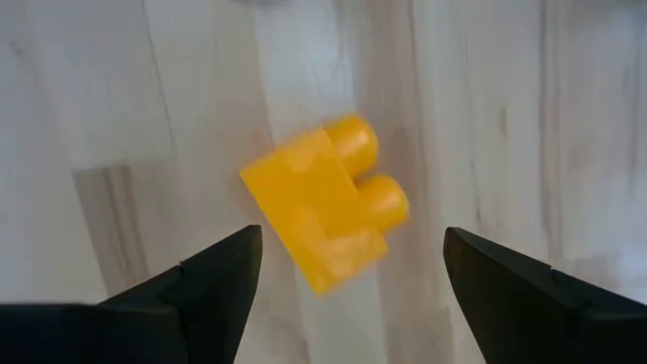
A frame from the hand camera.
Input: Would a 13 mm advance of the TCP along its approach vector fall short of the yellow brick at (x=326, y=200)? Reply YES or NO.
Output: YES
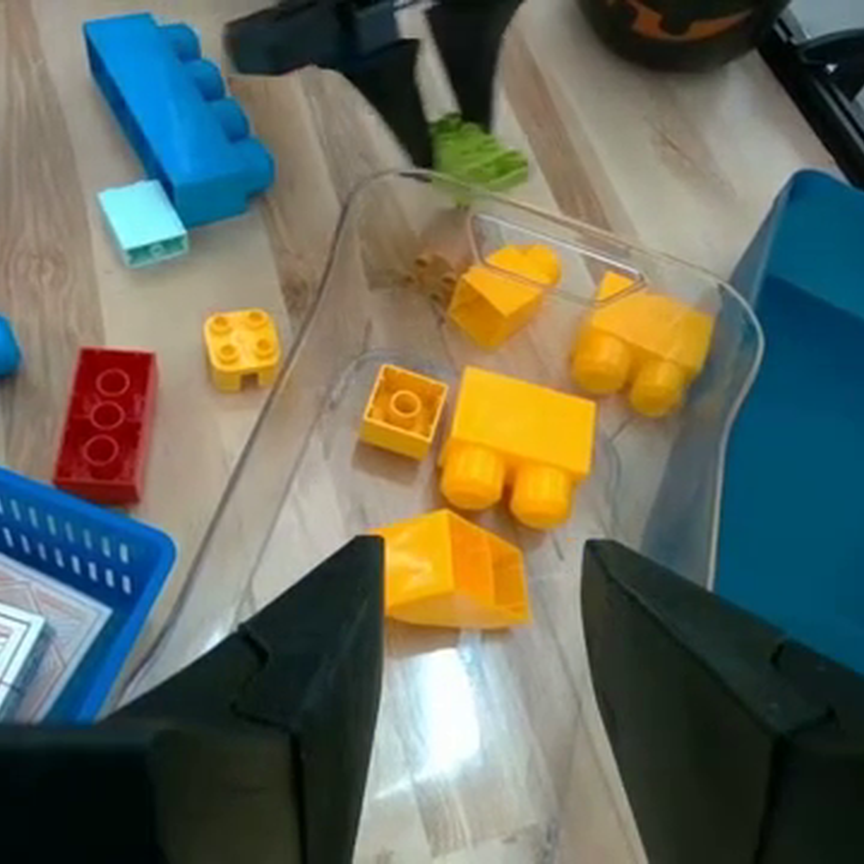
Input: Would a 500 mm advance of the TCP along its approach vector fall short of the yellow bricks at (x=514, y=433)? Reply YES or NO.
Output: NO
